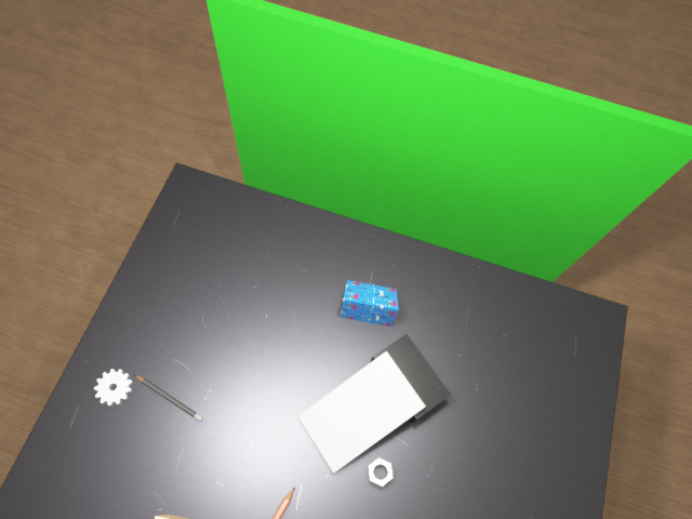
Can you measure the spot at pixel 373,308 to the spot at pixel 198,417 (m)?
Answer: 0.30
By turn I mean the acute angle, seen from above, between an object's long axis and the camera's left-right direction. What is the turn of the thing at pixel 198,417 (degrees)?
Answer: 31
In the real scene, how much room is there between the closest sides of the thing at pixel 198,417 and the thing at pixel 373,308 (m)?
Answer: 0.25
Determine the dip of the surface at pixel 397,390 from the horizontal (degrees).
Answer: 19
